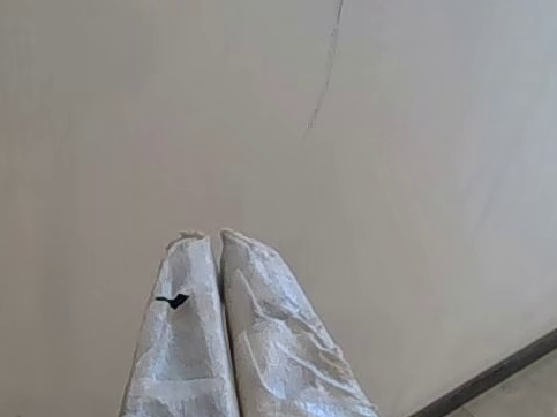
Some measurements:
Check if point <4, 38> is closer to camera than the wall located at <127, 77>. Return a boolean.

True

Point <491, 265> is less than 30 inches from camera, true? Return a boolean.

False

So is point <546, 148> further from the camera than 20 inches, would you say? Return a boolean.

True

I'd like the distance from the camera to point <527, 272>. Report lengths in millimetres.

About 1060 millimetres.

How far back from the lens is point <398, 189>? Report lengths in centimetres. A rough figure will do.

That's 71 centimetres.

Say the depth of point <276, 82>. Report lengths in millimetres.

529 millimetres.

